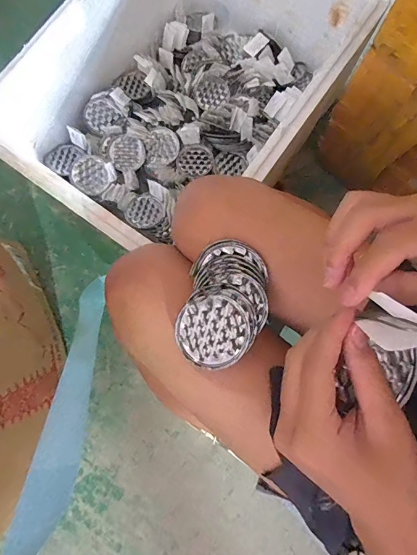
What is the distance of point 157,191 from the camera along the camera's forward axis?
2.530ft

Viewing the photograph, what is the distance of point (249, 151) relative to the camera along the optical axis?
2.540 feet

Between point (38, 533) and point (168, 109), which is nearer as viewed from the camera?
point (38, 533)

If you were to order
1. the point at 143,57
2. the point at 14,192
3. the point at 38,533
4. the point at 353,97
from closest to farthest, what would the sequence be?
the point at 38,533 → the point at 353,97 → the point at 143,57 → the point at 14,192

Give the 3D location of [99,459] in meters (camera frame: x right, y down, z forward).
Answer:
(-0.217, 0.358, 0.848)

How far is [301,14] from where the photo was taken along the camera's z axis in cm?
70.5

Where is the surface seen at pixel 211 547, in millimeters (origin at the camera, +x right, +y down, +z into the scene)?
(10, 521, 834)

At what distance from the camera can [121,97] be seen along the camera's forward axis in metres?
0.754

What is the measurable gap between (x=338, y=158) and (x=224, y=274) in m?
0.488

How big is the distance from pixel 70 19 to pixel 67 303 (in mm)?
546

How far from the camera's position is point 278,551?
2.690 feet

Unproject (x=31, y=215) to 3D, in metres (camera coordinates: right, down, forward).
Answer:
(-0.417, -0.152, 0.938)

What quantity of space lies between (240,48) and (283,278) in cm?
63.0

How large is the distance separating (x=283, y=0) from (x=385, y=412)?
2.543 ft

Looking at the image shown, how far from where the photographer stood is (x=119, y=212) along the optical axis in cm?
78.8

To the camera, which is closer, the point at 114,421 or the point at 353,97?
the point at 353,97

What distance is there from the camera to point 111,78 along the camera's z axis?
78.9 cm

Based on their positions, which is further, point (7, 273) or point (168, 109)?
point (168, 109)

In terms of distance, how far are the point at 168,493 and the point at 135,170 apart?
649 millimetres

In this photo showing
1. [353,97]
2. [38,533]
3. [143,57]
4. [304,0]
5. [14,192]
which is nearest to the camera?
[38,533]

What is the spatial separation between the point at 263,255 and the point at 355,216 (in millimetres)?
179

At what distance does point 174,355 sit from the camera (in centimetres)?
44.2

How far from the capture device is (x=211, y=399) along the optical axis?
1.469ft
